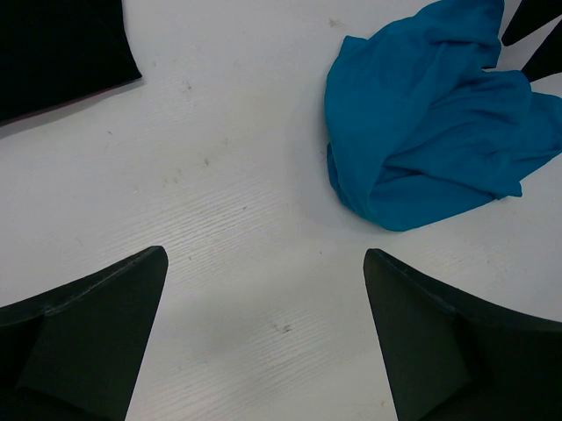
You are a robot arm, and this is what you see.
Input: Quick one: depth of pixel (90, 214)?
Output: Maybe 0.334 m.
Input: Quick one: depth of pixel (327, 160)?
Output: Maybe 0.374 m.
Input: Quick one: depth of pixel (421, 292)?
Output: Maybe 0.093 m.
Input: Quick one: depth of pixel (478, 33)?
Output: Maybe 0.349 m.
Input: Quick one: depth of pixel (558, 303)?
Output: Maybe 0.397 m.
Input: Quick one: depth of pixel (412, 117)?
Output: Maybe 0.322 m.
